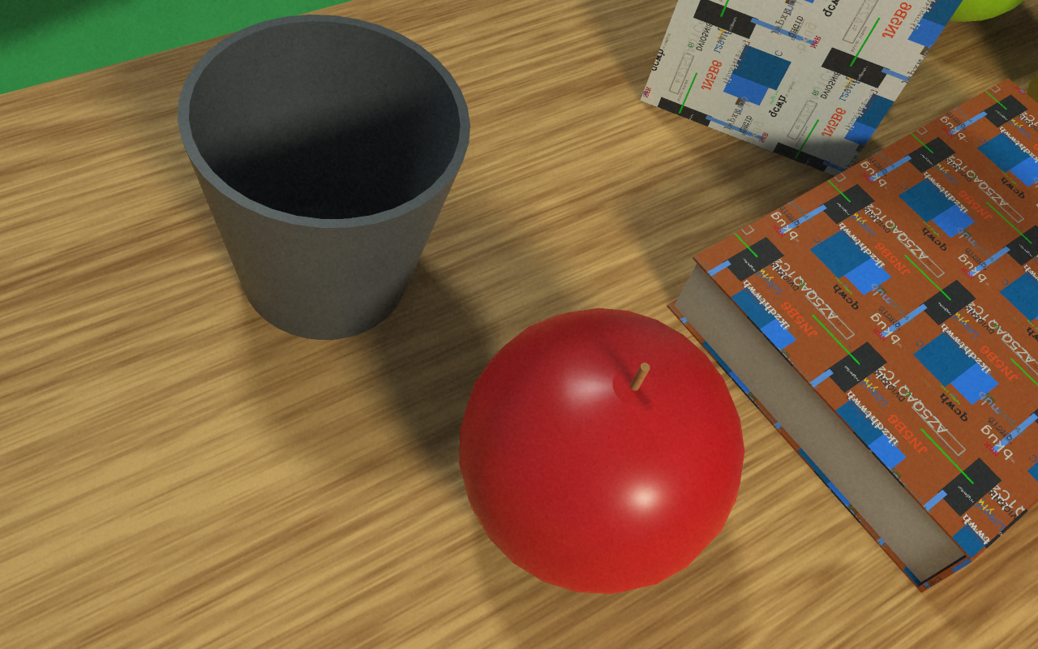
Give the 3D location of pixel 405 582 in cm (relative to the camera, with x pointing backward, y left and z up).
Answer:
(-30.0, 3.4, -7.7)

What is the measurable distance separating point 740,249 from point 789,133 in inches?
3.45

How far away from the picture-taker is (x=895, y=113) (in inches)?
17.76

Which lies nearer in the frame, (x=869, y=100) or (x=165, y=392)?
(x=165, y=392)

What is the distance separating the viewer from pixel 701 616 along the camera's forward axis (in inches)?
12.22

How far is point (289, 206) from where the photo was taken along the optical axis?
0.359m

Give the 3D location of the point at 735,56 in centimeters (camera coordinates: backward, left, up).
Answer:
(-39.3, -8.4, 10.5)

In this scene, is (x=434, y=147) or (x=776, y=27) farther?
(x=776, y=27)

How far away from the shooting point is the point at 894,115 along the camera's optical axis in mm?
450

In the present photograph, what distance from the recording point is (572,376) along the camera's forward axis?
26.2 centimetres

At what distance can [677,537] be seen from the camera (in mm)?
262

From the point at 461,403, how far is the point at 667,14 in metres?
0.228

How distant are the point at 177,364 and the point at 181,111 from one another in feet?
0.284

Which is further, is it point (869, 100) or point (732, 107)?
point (732, 107)

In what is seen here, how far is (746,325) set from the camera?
34.2cm

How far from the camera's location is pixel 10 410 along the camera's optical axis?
12.11 inches

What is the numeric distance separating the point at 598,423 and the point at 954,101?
0.303 metres

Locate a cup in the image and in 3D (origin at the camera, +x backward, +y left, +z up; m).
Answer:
[323,156], at (-0.348, 0.067, 0.058)
